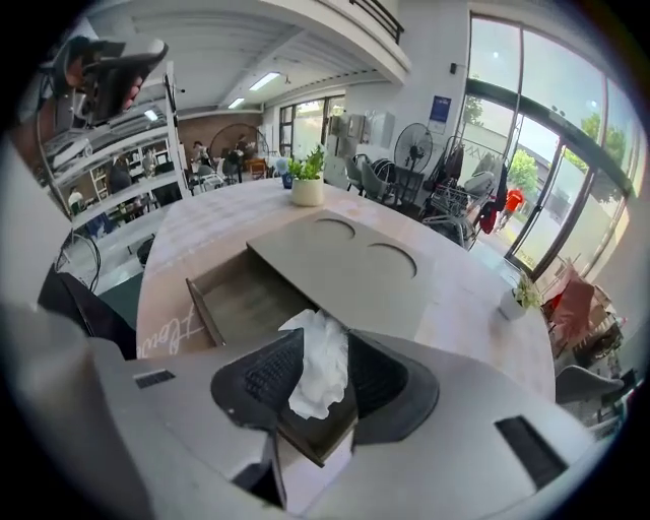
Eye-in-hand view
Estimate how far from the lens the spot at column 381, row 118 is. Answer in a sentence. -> The camera is separated from the spot at column 381, row 118 by 213.3 cm.
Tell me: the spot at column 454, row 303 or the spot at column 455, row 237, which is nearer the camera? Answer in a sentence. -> In this photo, of the spot at column 454, row 303 and the spot at column 455, row 237, the one closer to the camera is the spot at column 454, row 303.
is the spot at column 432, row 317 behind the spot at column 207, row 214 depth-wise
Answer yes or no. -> No
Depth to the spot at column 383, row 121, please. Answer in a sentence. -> The spot at column 383, row 121 appears at a camera distance of 214.1 cm.
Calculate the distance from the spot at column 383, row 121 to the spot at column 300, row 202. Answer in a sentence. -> Going straight from the spot at column 383, row 121 to the spot at column 300, row 202 covers 305.4 cm.
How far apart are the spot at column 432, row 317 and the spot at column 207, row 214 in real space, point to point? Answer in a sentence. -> The actual distance between the spot at column 432, row 317 and the spot at column 207, row 214 is close to 58.2 cm.
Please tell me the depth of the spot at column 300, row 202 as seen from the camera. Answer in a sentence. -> The spot at column 300, row 202 appears at a camera distance of 45.5 cm.
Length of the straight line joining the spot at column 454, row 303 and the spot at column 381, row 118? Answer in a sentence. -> The vector from the spot at column 454, row 303 to the spot at column 381, row 118 has a length of 333.0 cm.
